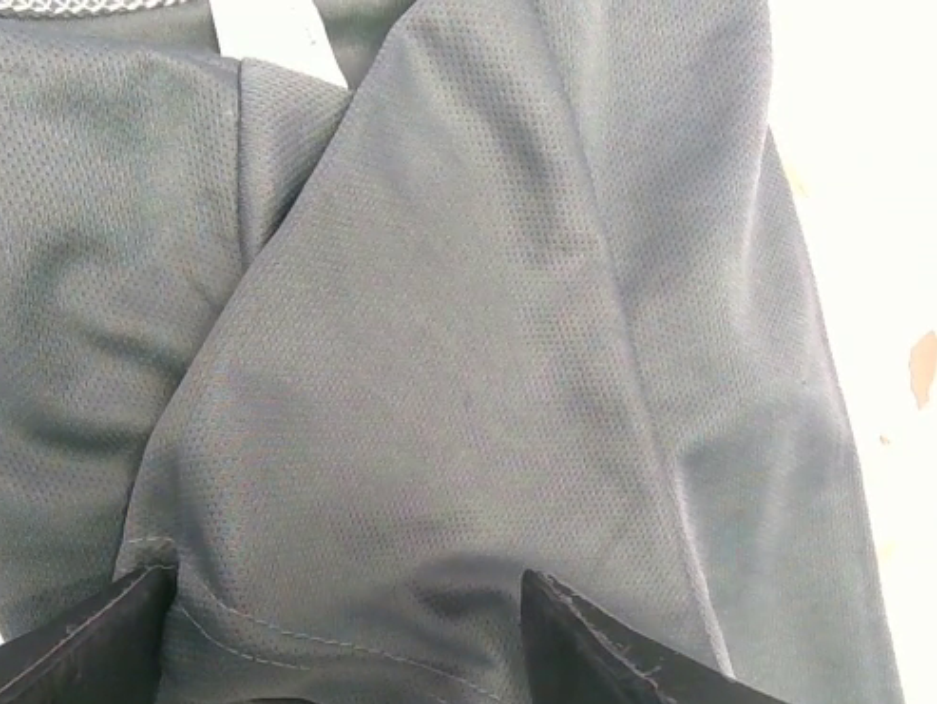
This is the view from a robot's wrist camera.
### How far do I need to slide sideways to line up with the grey cloth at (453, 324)?
2.3 centimeters right

### Hey, is the tiny white label within 9 centimeters of your fingertips right now?
nope

### find the forward offset of the grey cloth from the fingertips along the tool axis
approx. 4.3 centimeters

